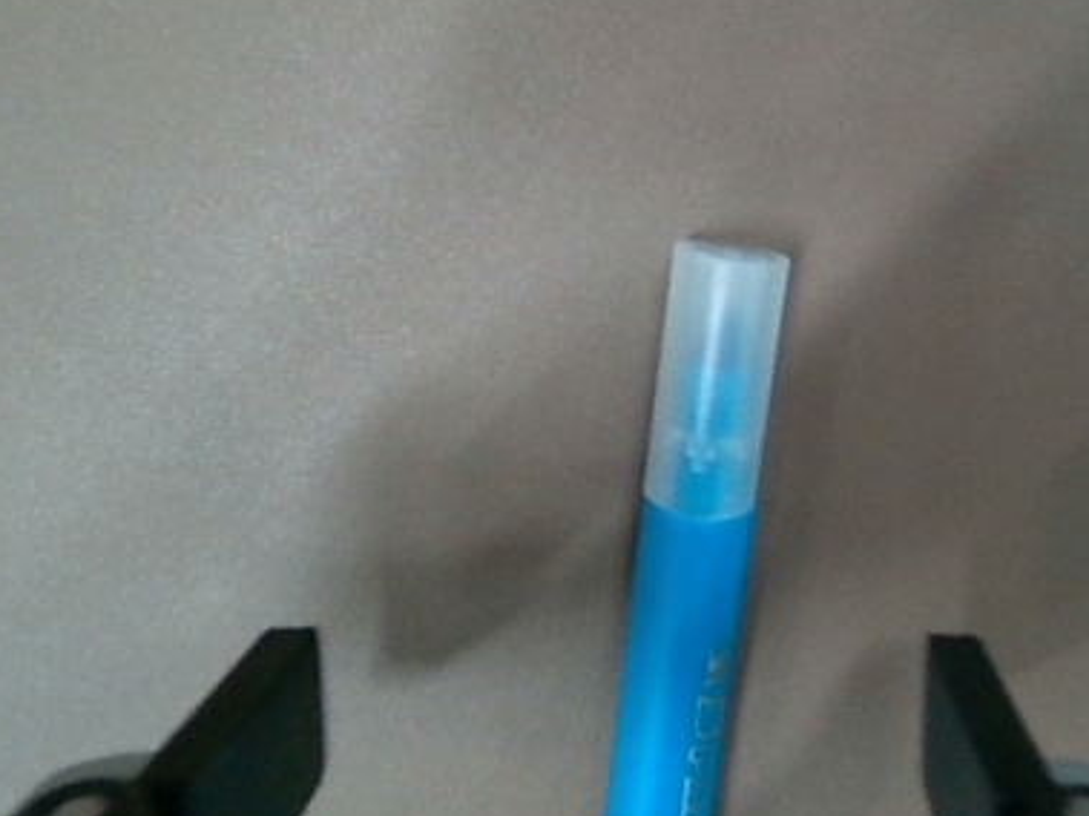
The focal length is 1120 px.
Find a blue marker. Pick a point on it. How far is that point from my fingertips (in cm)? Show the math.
Where the fingertips would meet: pixel (635, 668), depth ≈ 16.4 cm
Blue marker: pixel (696, 607), depth ≈ 15.7 cm
Ahead = object depth - fingertip depth = 15.7 - 16.4 = -0.7 cm
Right of the fingertips ≈ 0.9 cm
Down from the fingertips ≈ -1.1 cm
Total distance = √(ahead² + right² + down²) = √((-0.7)² + 0.9² + (-1.1)²) = 1.6 cm
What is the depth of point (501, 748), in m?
0.170
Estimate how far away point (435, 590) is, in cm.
16.6
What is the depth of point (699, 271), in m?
0.149
